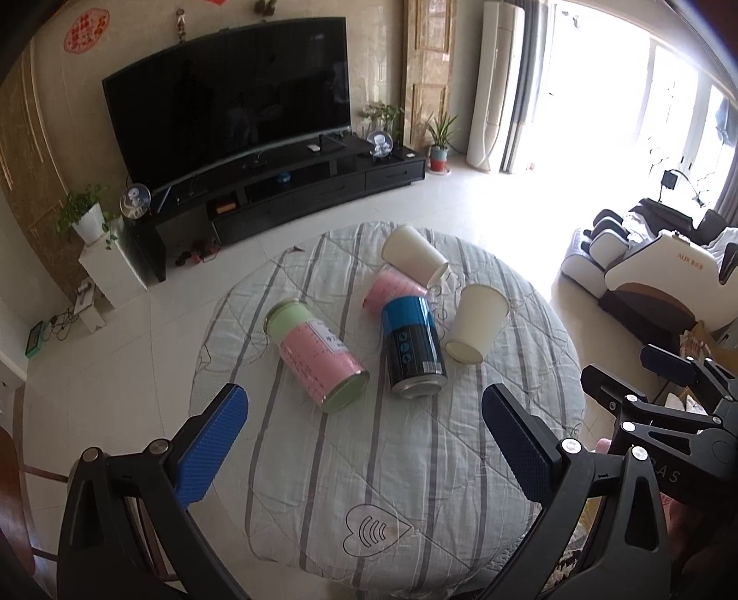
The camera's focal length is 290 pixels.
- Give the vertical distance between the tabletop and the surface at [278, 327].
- 56 millimeters.
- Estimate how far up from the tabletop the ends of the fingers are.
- 203 millimeters.
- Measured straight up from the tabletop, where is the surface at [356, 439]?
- 0 millimeters.
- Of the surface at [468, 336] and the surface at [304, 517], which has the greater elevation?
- The surface at [468, 336].
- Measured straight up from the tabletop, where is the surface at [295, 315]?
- 62 millimeters.
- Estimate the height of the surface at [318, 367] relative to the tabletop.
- 60 millimeters.
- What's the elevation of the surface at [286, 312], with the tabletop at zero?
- 61 millimeters.
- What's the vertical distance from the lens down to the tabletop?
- 327 millimeters.
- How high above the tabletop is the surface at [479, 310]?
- 56 millimeters.
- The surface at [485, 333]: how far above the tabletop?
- 46 millimeters.
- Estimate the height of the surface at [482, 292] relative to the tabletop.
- 64 millimeters.
